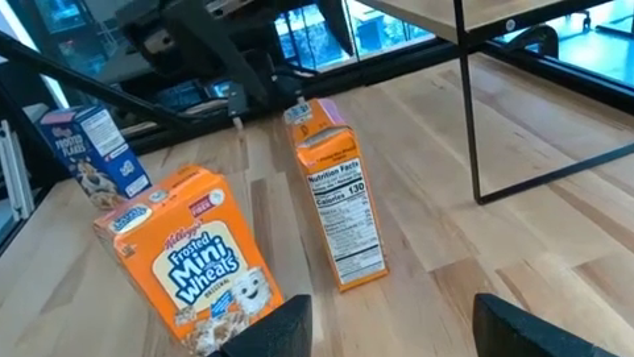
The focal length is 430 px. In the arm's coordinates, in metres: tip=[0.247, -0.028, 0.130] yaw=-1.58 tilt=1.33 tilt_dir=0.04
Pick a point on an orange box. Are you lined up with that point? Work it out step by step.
Orange box: at (320, 133)
Going straight down, the gripper lands: below the image
Error right in the image ≈ -0.037 m
Error up in the image ≈ 0.174 m
Image right, in the arm's axes = (cos(yaw), sin(yaw)) = (cos(-1.58), sin(-1.58)) = (-0.009, -1.000)
Image up, in the arm's axes = (-sin(yaw), cos(yaw)) = (1.000, -0.009)
Move = error right × image right + error up × image up = -0.037 × (-0.009, -1.000) + 0.174 × (1.000, -0.009) = (0.174, 0.035) m
Target = tip + move = (0.247, -0.028) + (0.174, 0.035) = (0.421, 0.007) m
Distance to move = √(0.174² + 0.035²) = 0.177 m
Lined up (within 0.02 m)? 0.177 ≥ 0.02, so no
